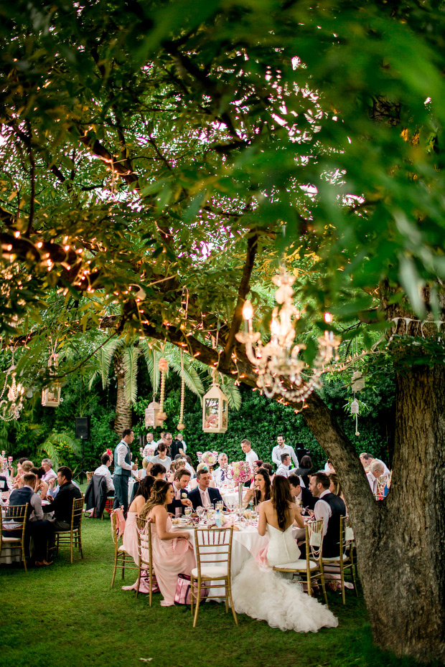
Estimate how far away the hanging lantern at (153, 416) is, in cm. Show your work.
Opposite edges: (153, 401), (154, 428)
Real span ≈ 36.5 cm
Span in the image = sqrt((154 - 153)^2 + (428 - 401)^2) = 27 px
Focal length ≈ 520 px
Distance from the camera = focal length * real span / span in the image = 520 * 36.5 / 27 = 703.0 cm
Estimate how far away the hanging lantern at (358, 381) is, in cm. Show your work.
Opposite edges: (357, 370), (357, 391)
Real span ≈ 33.1 cm
Span in the image = 391 - 370 = 21 px
Distance from the camera = focal length * real span / span in the image = 520 * 33.1 / 21 = 819.6 cm
